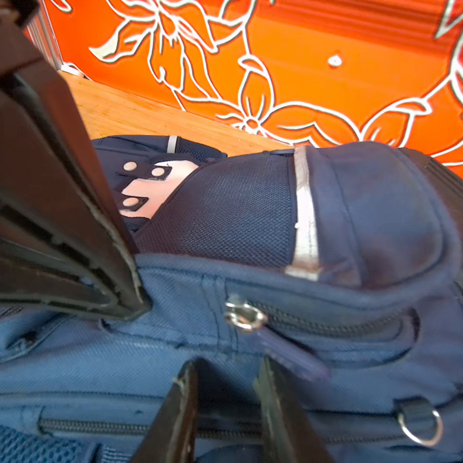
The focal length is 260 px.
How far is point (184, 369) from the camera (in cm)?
8.5
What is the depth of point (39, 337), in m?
0.106
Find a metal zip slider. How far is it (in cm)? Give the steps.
Location: (245, 317)
Endpoints: (226, 301), (321, 379)
Apparent size = sqrt((321 - 226)**2 + (379 - 301)**2) = 123 px
True size ~ 4.0 cm
Depth = focal length * true size / apparent size = 260 * 4.0 / 123 = 8.5 cm
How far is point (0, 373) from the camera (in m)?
0.103
